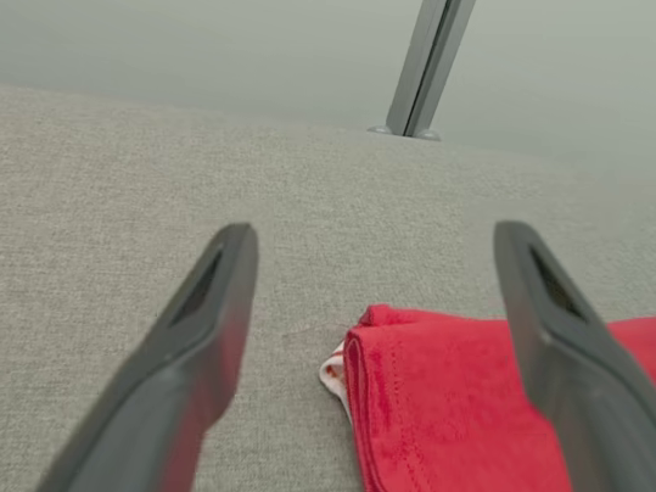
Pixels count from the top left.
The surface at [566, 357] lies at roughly 7.7 centimeters from the camera.
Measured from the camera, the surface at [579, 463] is 7.3 centimeters away.
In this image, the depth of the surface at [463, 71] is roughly 73.1 centimeters.
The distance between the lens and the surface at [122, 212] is 31.4 centimeters.
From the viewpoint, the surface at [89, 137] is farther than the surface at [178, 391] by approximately 29.2 centimeters.
